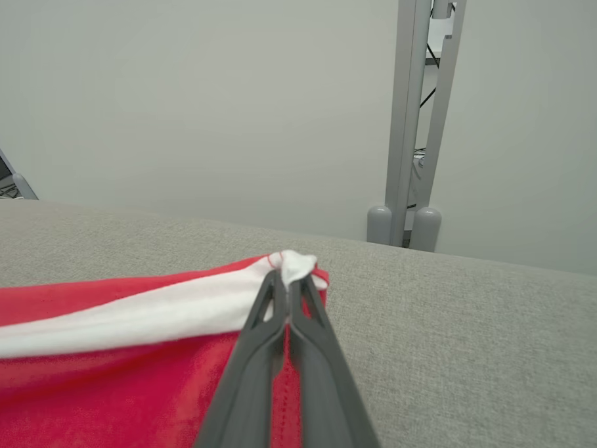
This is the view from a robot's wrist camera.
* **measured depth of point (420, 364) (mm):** 167
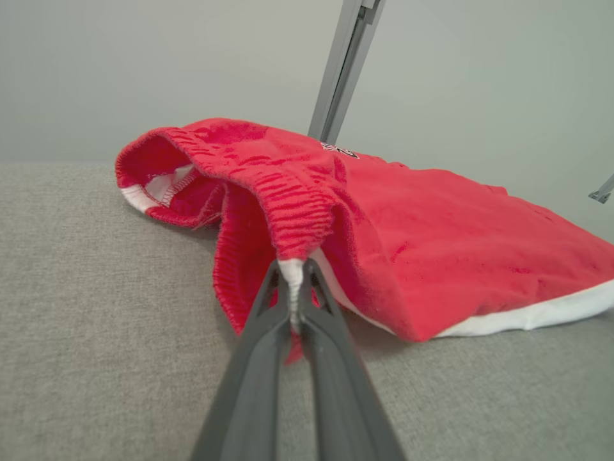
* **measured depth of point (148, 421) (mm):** 106
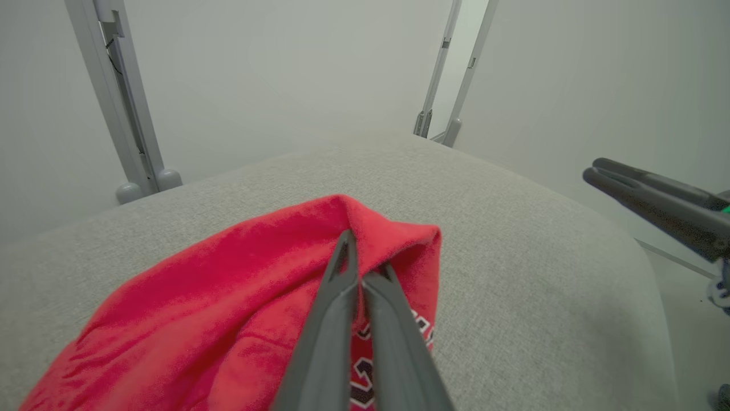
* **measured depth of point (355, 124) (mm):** 927
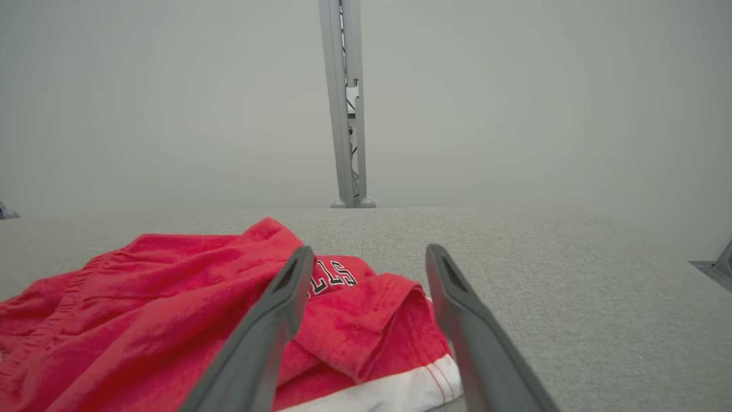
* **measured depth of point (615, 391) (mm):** 165
